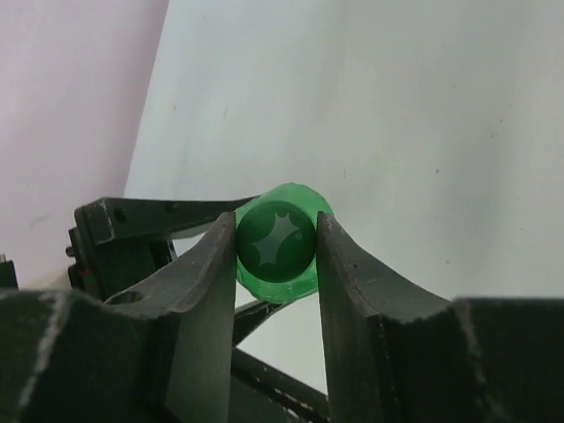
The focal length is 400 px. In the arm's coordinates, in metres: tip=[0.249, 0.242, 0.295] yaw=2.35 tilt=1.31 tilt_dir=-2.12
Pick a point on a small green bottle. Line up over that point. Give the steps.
Small green bottle: pixel (275, 224)
Spot straight below the gripper: (278, 223)
Gap right in the picture: about 0.007 m
Gap up in the picture: about -0.003 m
Picture right, in the arm's axes = (cos(yaw), sin(yaw)) = (cos(2.35), sin(2.35)) = (-0.703, 0.711)
Picture up, in the arm's axes = (-sin(yaw), cos(yaw)) = (-0.711, -0.703)
Move = gap right * picture right + gap up * picture up = 0.007 * (-0.703, 0.711) + (-0.003) * (-0.711, -0.703) = (-0.003, 0.007) m
Target = tip + move = (0.249, 0.242) + (-0.003, 0.007) = (0.246, 0.249) m
Length of the move = sqrt((-0.003)^2 + 0.007^2) = 0.008 m
Lined up to begin with (within 0.02 m)? 0.008 < 0.02, so yes
